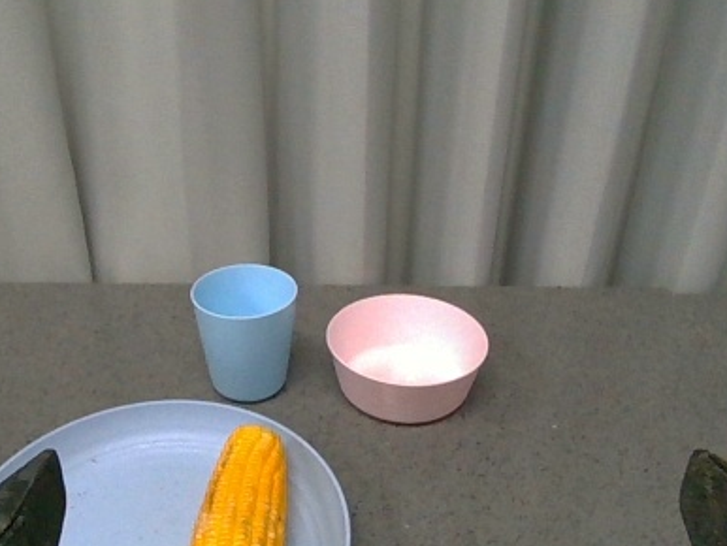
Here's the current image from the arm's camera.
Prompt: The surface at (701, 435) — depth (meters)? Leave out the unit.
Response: 0.546

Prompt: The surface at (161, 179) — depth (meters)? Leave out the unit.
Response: 0.662

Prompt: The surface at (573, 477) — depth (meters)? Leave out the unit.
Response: 0.500

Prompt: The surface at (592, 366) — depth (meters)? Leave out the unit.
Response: 0.618

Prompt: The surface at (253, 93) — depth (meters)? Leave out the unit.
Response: 0.640

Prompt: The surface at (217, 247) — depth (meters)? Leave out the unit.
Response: 0.693

